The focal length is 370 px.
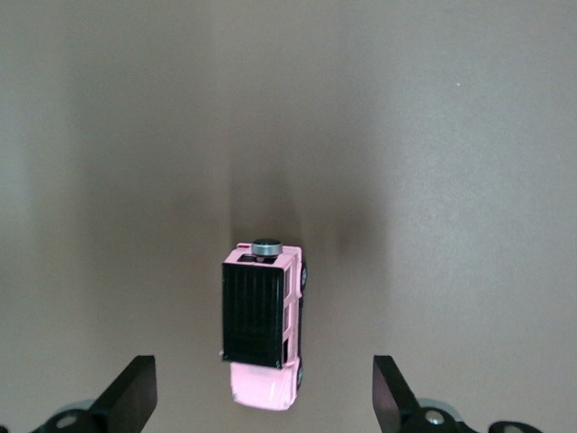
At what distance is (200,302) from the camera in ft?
1.002

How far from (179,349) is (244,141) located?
0.186 metres

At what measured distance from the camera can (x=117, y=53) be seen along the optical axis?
295mm

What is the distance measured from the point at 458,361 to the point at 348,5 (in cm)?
26.2

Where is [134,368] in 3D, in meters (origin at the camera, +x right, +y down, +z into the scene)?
(-0.057, 0.057, 0.135)

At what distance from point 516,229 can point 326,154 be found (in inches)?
5.43

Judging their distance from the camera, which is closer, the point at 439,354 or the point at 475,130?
the point at 475,130

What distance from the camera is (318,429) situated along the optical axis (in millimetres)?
295

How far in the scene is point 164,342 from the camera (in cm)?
31.8

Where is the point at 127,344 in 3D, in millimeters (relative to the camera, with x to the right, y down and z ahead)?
(-145, 115, 327)

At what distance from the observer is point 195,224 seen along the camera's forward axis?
0.976 feet

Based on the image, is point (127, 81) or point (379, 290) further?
point (127, 81)

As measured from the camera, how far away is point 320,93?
0.863 ft

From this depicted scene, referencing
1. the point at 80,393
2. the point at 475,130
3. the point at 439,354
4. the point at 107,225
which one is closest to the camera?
the point at 475,130

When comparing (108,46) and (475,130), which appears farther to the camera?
(108,46)

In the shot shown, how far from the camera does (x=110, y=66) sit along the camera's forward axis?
0.977ft

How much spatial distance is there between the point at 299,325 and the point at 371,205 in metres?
0.108

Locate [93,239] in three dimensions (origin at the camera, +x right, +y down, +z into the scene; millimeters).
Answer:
(-171, 20, 322)

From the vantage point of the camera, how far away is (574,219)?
23.5cm

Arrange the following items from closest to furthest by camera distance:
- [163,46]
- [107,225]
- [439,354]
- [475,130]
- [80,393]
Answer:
[475,130] → [439,354] → [163,46] → [107,225] → [80,393]

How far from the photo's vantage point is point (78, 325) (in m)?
0.337

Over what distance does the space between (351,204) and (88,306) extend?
0.834 ft

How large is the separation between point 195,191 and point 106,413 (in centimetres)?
20.0
